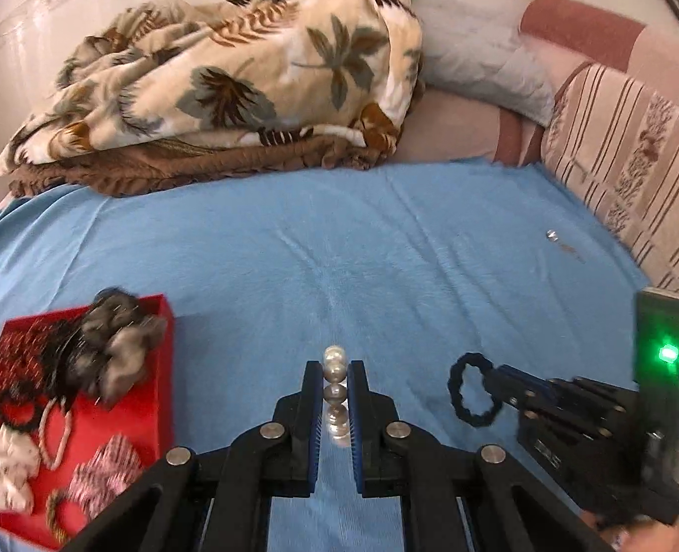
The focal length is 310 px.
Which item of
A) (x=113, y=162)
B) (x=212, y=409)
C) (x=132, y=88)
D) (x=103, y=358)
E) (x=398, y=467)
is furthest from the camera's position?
(x=113, y=162)

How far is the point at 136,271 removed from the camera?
0.31 metres

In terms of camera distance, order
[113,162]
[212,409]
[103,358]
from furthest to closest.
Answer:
[113,162] > [212,409] > [103,358]

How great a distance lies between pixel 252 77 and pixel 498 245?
16.55 inches

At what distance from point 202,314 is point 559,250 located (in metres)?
0.51

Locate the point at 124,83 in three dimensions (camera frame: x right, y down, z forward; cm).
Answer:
(-35.5, -32.7, 34.0)

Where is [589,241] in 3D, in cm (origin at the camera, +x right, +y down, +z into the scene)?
(46.6, -7.2, 42.8)

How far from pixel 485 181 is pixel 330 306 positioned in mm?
421

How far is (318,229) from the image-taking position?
37.8 cm

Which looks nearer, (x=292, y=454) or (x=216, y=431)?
(x=292, y=454)

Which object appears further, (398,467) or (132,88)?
(132,88)

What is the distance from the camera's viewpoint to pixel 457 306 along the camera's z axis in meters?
0.31

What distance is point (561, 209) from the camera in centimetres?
49.2

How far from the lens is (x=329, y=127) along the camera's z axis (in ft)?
1.52

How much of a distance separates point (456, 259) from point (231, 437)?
12.39 inches

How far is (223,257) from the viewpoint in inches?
13.11

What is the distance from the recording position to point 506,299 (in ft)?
1.06

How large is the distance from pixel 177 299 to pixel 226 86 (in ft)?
0.98

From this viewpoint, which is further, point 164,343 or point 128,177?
point 128,177

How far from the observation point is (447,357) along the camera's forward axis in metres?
0.27

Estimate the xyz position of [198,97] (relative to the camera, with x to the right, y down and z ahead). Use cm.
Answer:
(-19.9, -25.6, 34.9)

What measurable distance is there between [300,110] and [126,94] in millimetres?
293

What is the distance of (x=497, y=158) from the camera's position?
1.963 feet
